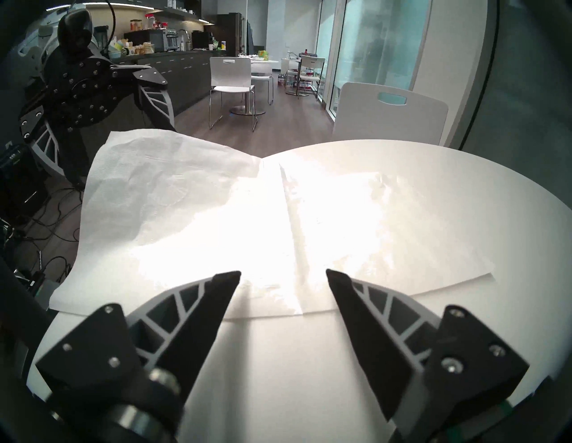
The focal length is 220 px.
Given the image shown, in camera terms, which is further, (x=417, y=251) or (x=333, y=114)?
(x=333, y=114)

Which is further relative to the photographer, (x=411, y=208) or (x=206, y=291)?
(x=411, y=208)

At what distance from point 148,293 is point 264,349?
81 mm

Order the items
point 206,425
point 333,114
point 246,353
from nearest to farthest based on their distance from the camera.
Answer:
point 206,425 < point 246,353 < point 333,114

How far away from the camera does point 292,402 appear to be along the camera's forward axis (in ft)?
0.29

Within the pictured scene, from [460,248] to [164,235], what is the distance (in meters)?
0.26

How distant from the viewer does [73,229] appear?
3.806ft

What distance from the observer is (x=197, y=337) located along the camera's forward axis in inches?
3.06

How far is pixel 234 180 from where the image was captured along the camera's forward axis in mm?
228

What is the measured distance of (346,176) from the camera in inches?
10.65

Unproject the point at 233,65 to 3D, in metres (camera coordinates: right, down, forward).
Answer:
(-0.547, -1.654, 2.204)

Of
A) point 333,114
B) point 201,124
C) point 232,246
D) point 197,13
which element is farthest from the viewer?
point 197,13

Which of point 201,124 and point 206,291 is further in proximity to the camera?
point 201,124

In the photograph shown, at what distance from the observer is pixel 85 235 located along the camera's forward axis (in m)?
0.15

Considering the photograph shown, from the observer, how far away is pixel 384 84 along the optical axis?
5.598 feet

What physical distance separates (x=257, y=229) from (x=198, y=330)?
0.356 feet

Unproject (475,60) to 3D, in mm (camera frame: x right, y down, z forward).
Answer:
(796, -644, 671)

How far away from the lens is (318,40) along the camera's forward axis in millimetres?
4600

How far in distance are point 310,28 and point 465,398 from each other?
6451mm

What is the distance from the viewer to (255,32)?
4833mm

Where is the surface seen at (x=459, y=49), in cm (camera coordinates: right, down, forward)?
(80.4, -76.5, 75.7)

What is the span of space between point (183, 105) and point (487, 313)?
3.89m

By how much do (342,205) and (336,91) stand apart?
3.88 m
